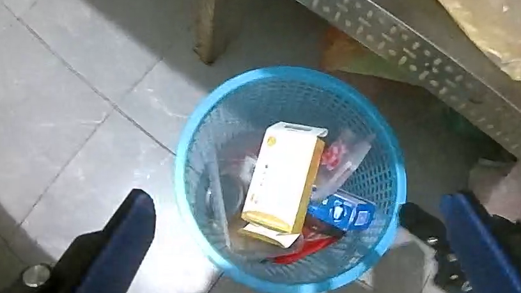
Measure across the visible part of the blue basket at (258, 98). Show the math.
Actual size ~ 25.4 cm
Opposite edges: (231, 78), (351, 280)
Size in pixels = sqrt((351 - 231)**2 + (280 - 78)**2) = 235 px
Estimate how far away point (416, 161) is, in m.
0.681
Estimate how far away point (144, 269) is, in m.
0.510
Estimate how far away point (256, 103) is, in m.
0.478
